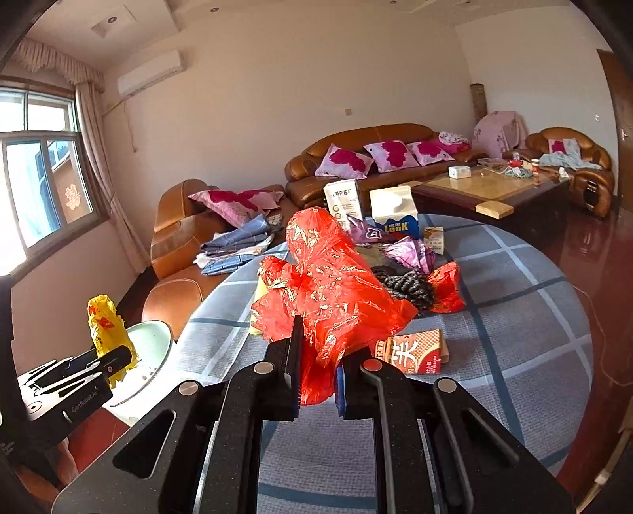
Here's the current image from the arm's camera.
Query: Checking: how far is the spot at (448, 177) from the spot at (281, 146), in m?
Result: My estimate is 1.85 m.
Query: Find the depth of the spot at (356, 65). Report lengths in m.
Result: Around 2.32 m.
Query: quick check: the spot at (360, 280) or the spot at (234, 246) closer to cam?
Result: The spot at (360, 280) is nearer the lens.
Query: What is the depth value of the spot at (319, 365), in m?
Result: Roughly 0.09 m from the viewpoint.
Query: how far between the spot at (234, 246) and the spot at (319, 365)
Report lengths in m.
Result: Best guess: 1.08 m.
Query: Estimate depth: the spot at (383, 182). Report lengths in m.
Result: Maybe 1.96 m.
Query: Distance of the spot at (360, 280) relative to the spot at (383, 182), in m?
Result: Around 2.06 m, point to point.
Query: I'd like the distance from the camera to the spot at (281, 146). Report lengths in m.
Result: It's about 2.54 m away.
